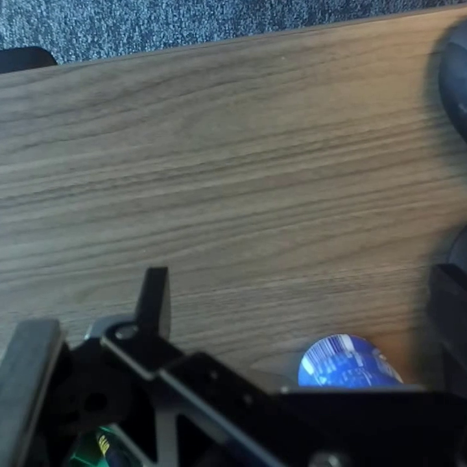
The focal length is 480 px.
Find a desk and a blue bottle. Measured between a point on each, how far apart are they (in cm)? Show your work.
Desk: at (163, 194), depth ≈ 28.3 cm
Blue bottle: at (346, 365), depth ≈ 26.0 cm
Gap across the image ≈ 14.0 cm
Depth gap = 28.3 - 26.0 = 2.3 cm
Distance = sqrt(gap across the image^2 + depth gap^2) = sqrt(14.0^2 + 2.3^2) = 14.2 cm
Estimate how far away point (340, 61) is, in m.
0.264
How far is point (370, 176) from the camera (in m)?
0.279
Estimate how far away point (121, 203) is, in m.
0.285
